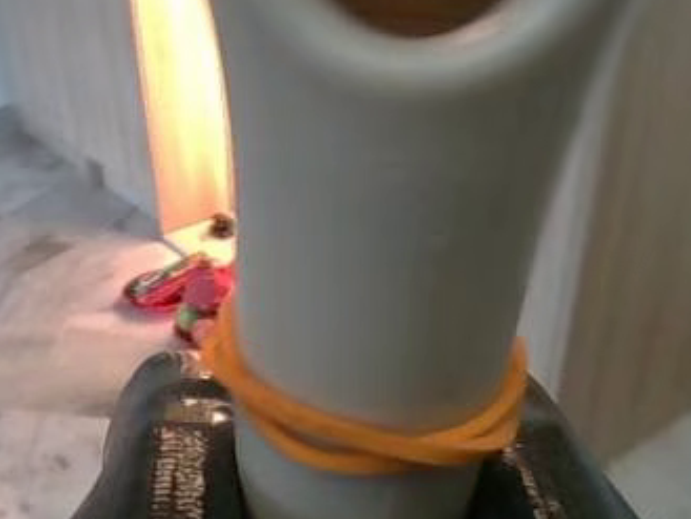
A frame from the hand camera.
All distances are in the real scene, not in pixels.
Operator: Please estimate how far the spot at pixel <269, 442> lies from the spot at pixel <687, 133>. Reply in plain English.
Robot: The Euclidean distance from the spot at pixel <269, 442> to the spot at pixel <687, 133> measures 39.3 inches.
Operator: Which is further off, the spot at pixel <295, 501> or the spot at pixel <614, 238>? Reply in plain English.
Robot: Checking the spot at pixel <295, 501> against the spot at pixel <614, 238>, the farther from the camera turns out to be the spot at pixel <614, 238>.
Operator: Give an estimate of the distance between the spot at pixel <332, 473> and the spot at pixel <614, 238>. Reply in plain English.
Robot: The spot at pixel <614, 238> lies at a distance from the spot at pixel <332, 473> of about 37.5 inches.
Operator: Compute the depth of the spot at pixel <295, 404> in camera coordinates. Reply in plain English.
Robot: The distance between the lens and the spot at pixel <295, 404> is 2.4 inches.
Operator: How far does the camera sit from the spot at pixel <269, 442>? Reply in plain English.
Robot: Along the camera's viewing axis, the spot at pixel <269, 442> is 2.5 inches out.
Operator: Range to the spot at pixel <498, 339>? Reply in plain English.
Robot: The distance from the camera to the spot at pixel <498, 339> is 2.5 inches.
Operator: In this picture, how far from the camera is the spot at pixel <687, 133>? Reply in plain English.
Robot: The depth of the spot at pixel <687, 133> is 38.4 inches.
Operator: How far do you reckon the spot at pixel <295, 404> is from the spot at pixel <295, 501>? Reply in plain English.
Robot: The straight-line distance between the spot at pixel <295, 404> and the spot at pixel <295, 501> is 0.4 inches.
